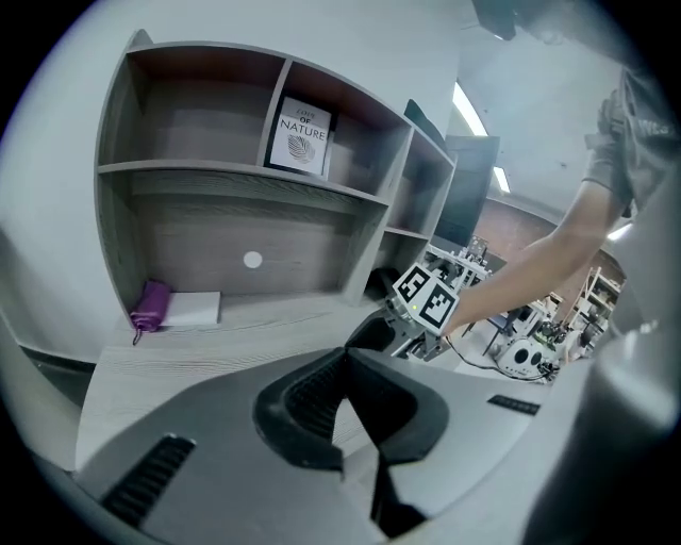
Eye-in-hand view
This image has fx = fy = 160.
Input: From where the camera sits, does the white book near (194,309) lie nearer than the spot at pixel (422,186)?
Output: Yes
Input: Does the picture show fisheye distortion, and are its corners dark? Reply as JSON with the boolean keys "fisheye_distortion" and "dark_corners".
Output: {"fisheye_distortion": true, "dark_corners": true}
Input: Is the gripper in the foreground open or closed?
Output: The gripper looks closed, with its black fingertips meeting.
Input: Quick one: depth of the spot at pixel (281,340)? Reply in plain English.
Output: Approximately 0.343 m.
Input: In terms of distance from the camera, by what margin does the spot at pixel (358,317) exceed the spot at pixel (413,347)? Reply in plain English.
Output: Something like 0.270 m.
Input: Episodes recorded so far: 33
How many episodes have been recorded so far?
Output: 33 episodes
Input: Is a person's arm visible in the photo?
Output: Yes, on the right.
